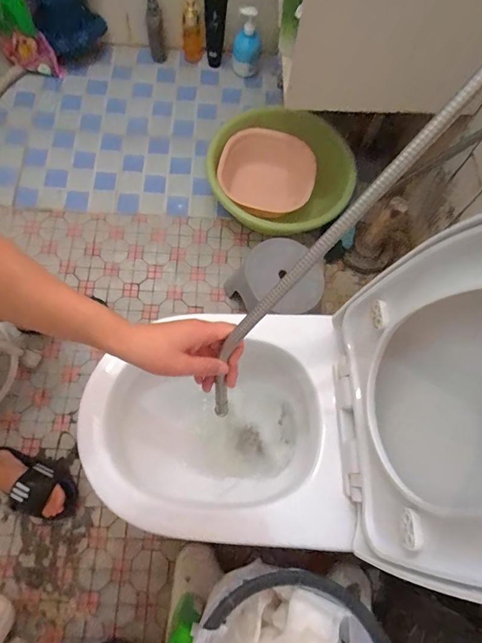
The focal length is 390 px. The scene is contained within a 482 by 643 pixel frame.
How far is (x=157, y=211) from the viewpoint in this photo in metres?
1.184

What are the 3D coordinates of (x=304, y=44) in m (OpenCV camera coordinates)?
(0.161, -0.708, 1.014)

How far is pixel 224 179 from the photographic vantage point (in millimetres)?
1353

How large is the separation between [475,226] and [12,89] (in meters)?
1.521

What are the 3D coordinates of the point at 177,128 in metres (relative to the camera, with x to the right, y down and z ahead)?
(-0.221, -0.669, 1.352)

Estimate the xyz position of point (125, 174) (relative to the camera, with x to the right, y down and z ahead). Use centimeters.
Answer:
(-37.4, -47.3, 124.6)

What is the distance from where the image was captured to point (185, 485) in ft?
2.212

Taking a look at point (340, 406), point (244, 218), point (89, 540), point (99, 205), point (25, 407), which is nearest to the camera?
point (340, 406)

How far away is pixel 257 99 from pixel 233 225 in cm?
48.4

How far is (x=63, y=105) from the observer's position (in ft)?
4.387

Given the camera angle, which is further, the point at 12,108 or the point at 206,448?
the point at 12,108

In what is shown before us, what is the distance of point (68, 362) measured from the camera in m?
0.989

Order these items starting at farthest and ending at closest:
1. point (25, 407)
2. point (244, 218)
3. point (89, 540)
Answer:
point (244, 218) > point (25, 407) > point (89, 540)

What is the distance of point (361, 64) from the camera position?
2.675ft

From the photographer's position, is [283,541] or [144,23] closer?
[283,541]

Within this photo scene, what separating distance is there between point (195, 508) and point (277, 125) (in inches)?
46.28

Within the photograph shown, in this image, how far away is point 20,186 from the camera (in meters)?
1.194

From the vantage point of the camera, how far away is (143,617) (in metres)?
0.797

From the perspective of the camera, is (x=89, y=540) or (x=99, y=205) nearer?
(x=89, y=540)

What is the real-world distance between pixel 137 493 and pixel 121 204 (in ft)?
3.033

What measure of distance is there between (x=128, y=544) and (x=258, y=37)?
150.9 cm

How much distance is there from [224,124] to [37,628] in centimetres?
145.9

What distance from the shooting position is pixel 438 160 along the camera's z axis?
104.8 centimetres
